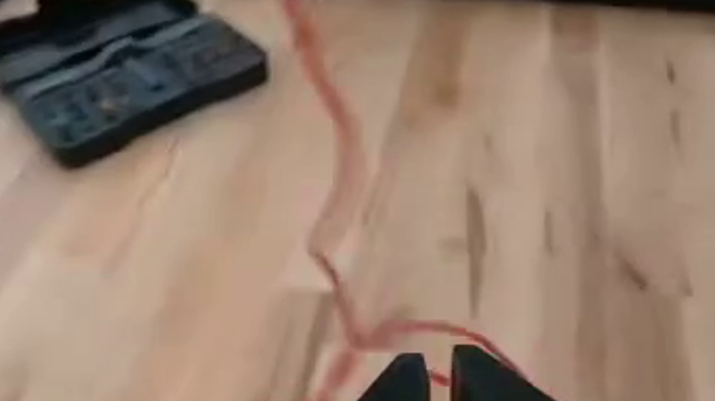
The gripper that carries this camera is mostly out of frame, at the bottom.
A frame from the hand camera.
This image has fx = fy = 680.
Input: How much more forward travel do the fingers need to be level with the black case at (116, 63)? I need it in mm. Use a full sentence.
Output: Along the tool axis, the black case at (116, 63) sits beyond the tool tip by 386 mm.
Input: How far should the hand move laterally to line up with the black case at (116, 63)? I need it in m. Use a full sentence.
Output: The lateral offset of the black case at (116, 63) from the gripper fingertips is 0.187 m left.
